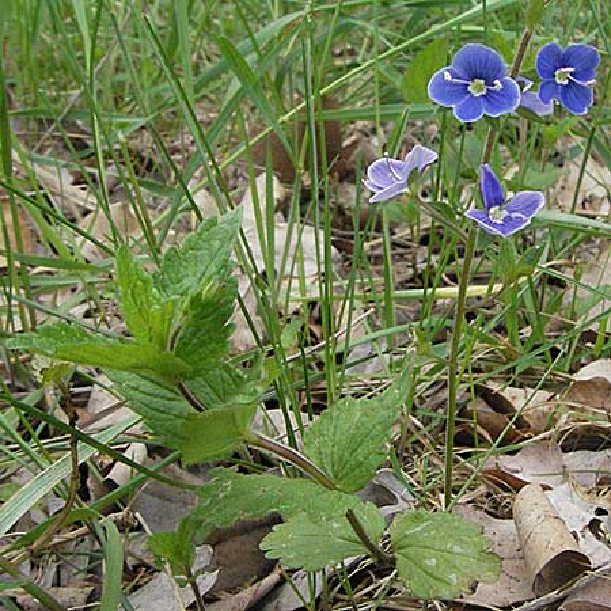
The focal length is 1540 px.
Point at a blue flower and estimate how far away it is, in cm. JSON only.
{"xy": [475, 84], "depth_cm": 19.4}
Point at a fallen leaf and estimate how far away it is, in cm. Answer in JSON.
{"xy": [546, 542], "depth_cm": 21.1}
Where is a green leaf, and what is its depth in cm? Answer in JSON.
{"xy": [99, 350], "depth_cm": 16.7}
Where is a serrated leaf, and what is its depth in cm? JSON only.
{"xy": [261, 500], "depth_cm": 18.6}
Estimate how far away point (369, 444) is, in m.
0.191
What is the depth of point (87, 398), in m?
0.269
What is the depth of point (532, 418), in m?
0.246
